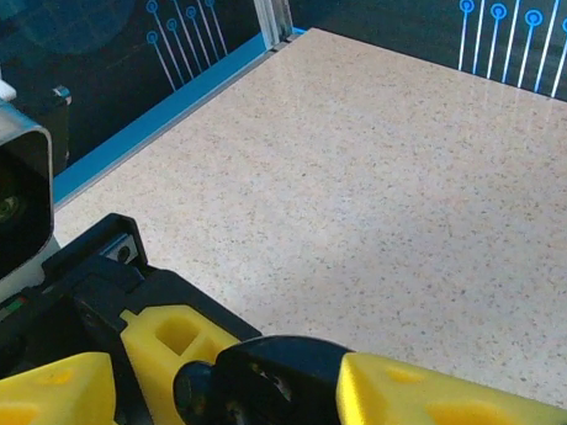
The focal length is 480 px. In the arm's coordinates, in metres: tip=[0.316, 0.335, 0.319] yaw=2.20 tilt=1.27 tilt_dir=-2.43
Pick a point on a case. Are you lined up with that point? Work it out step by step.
Case: at (298, 383)
Spot straight below the gripper: (248, 413)
Offset right in the picture ≈ 0.012 m
Offset up in the picture ≈ 0.001 m
Picture right, in the arm's axes = (cos(yaw), sin(yaw)) = (cos(2.20), sin(2.20)) = (-0.589, 0.808)
Picture up, in the arm's axes = (-sin(yaw), cos(yaw)) = (-0.808, -0.589)
Move = offset right · picture right + offset up · picture up = 0.012 · (-0.589, 0.808) + 0.001 · (-0.808, -0.589) = (-0.008, 0.009) m
New position = tip + move = (0.316, 0.335) + (-0.008, 0.009) = (0.308, 0.344) m
Distance to move = √((-0.008)² + 0.009²) = 0.012 m
Lined up (within 0.02 m)? 0.012 < 0.02, so yes
